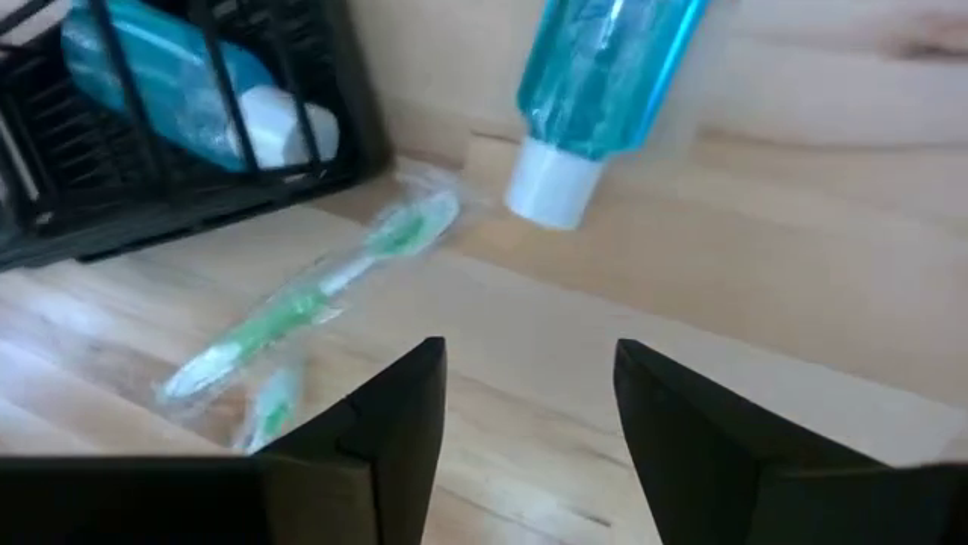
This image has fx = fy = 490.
forward reach from the gripper tips to the toothbrush at (421, 220):
6.8 cm.
left or right from the jaws to the toothbrush at (421, 220):
Left.
Image vertical correction to aim the jaws at the toothbrush at (421, 220):
Up.
